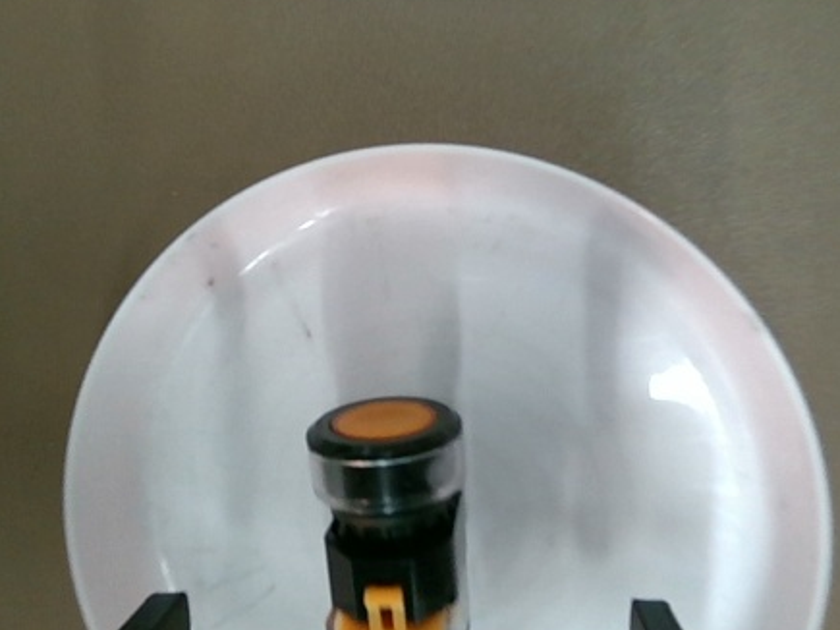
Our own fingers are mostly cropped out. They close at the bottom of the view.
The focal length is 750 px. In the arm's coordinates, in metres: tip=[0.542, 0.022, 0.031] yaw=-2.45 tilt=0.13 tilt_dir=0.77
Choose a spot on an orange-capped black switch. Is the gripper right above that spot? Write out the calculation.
Orange-capped black switch: at (389, 545)
Going straight down, the gripper lands at: (416, 617)
Gap right in the picture ≈ -0.006 m
Gap up in the picture ≈ 0.016 m
Picture right, in the arm's axes = (cos(yaw), sin(yaw)) = (cos(-2.45), sin(-2.45)) = (-0.770, -0.638)
Picture up, in the arm's axes = (-sin(yaw), cos(yaw)) = (0.638, -0.770)
Move = gap right * picture right + gap up * picture up = -0.006 * (-0.770, -0.638) + 0.016 * (0.638, -0.770) = (0.015, -0.008) m
Target = tip + move = (0.542, 0.022) + (0.015, -0.008) = (0.557, 0.014) m
Distance to move = sqrt(0.015^2 + (-0.008)^2) = 0.017 m
Lined up (within 0.02 m)? 0.017 < 0.02, so yes
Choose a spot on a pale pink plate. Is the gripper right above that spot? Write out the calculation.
Pale pink plate: at (696, 457)
Going straight down, the gripper lands at: (416, 617)
Gap right in the picture ≈ 0.063 m
Gap up in the picture ≈ 0.029 m
Picture right, in the arm's axes = (cos(yaw), sin(yaw)) = (cos(-2.45), sin(-2.45)) = (-0.770, -0.638)
Picture up, in the arm's axes = (-sin(yaw), cos(yaw)) = (0.638, -0.770)
Move = gap right * picture right + gap up * picture up = 0.063 * (-0.770, -0.638) + 0.029 * (0.638, -0.770) = (-0.030, -0.063) m
Target = tip + move = (0.542, 0.022) + (-0.030, -0.063) = (0.512, -0.041) m
Distance to move = sqrt((-0.030)^2 + (-0.063)^2) = 0.070 m
Lined up (within 0.02 m)? 0.070 >= 0.02, so no
